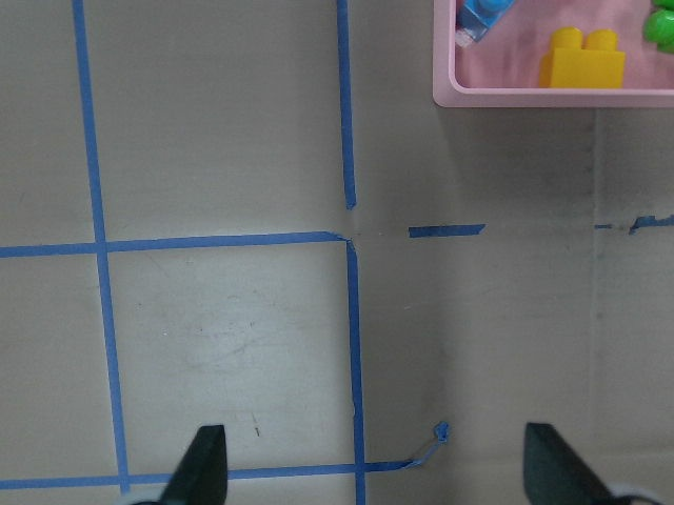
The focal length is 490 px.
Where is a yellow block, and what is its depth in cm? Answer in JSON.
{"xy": [583, 63], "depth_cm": 42.7}
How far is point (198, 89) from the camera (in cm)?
45.5
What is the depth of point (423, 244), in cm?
47.7
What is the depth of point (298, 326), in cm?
48.4
